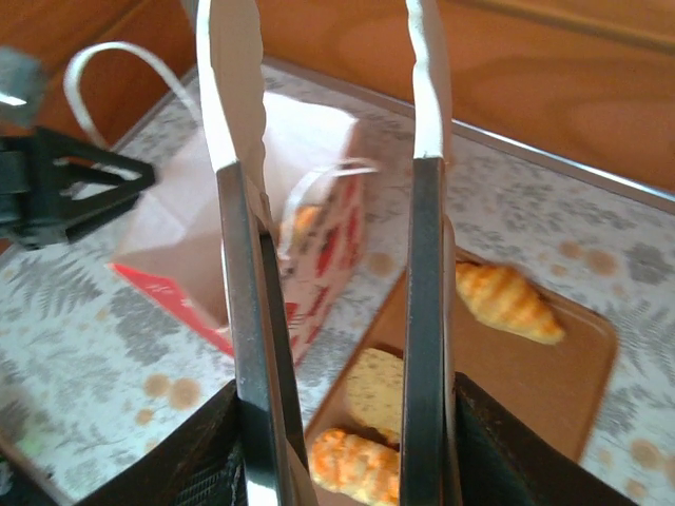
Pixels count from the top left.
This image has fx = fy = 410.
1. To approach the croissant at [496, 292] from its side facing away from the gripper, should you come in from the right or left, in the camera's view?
right
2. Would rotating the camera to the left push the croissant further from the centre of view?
yes
